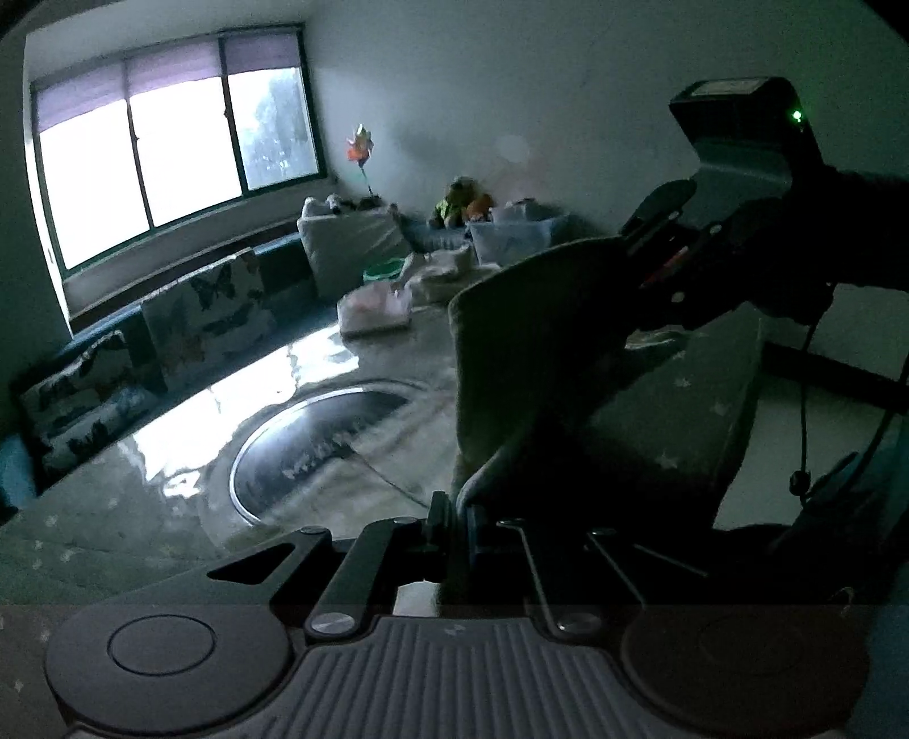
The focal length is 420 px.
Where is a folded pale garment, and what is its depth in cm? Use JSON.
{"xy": [375, 310], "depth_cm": 67.9}
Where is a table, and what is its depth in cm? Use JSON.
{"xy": [142, 512], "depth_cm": 36.7}
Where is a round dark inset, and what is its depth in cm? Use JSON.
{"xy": [319, 444], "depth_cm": 43.5}
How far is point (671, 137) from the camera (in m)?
1.330
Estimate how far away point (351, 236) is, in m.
2.070
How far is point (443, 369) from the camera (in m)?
0.538
